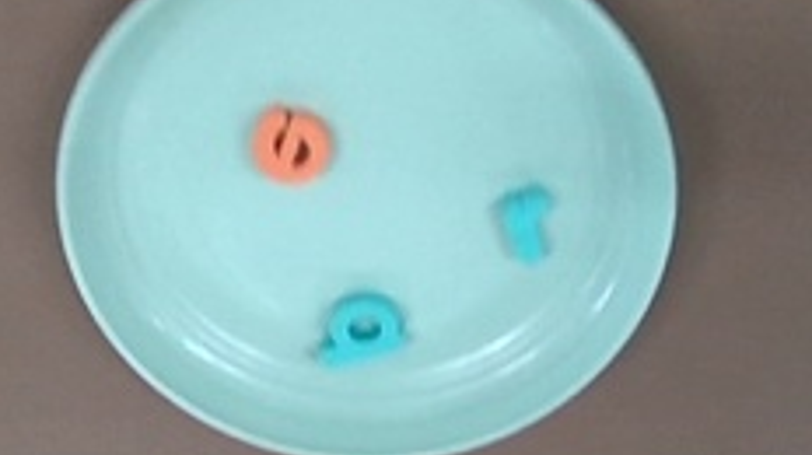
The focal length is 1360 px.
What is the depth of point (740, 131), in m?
0.440
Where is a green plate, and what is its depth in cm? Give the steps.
Pixel: (208, 54)
Opposite edges: (57, 189), (677, 189)
Size in the image = 677 − 57 = 620 px
Physical size ≈ 19.8 cm
Depth = focal length × physical size ÷ size in the image = 1360 × 19.8 ÷ 620 = 43.4 cm
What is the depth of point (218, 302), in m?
0.478
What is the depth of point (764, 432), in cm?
49.9
